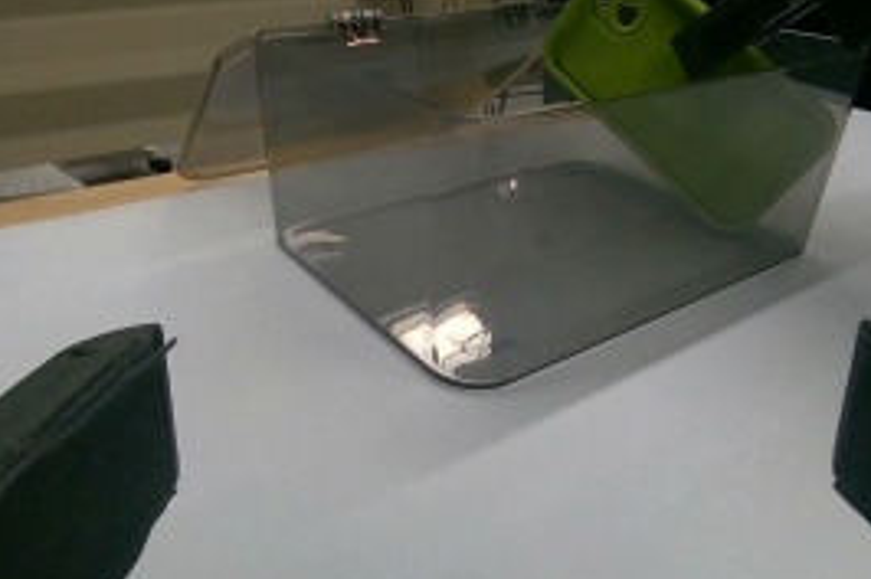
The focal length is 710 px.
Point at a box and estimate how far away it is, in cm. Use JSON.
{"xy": [499, 210], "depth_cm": 21.6}
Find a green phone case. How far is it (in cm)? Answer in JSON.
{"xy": [731, 135], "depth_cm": 26.6}
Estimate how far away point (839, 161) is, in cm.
47.5
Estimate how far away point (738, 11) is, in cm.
31.7
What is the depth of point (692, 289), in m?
0.299
